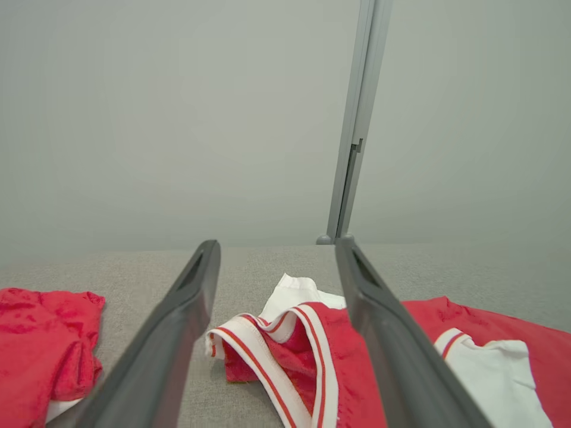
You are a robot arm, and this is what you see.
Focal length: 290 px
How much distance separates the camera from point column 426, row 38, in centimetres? Around 64.6 cm
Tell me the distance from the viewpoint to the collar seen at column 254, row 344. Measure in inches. Around 8.8 in
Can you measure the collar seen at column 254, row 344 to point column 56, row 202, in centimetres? Around 65.1 cm
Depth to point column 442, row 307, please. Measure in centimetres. Around 31.0 cm
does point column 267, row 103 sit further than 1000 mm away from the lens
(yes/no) No
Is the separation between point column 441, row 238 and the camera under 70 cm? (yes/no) No
